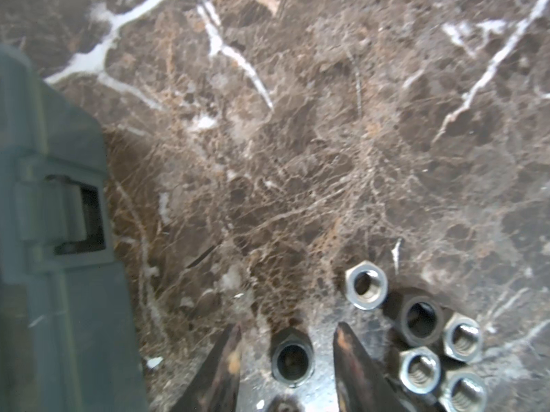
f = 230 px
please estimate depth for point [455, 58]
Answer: About 13.8 centimetres from the camera.
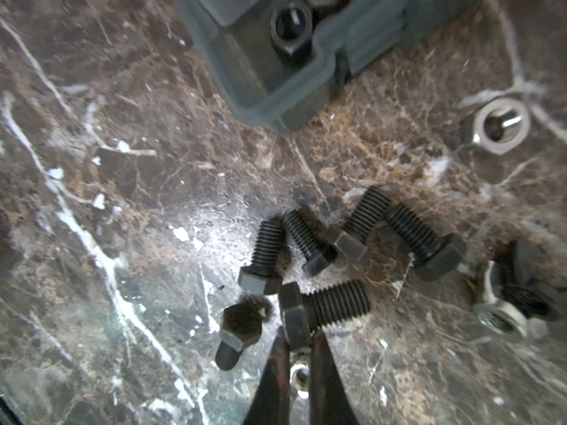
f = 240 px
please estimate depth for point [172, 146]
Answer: About 15.0 centimetres from the camera.
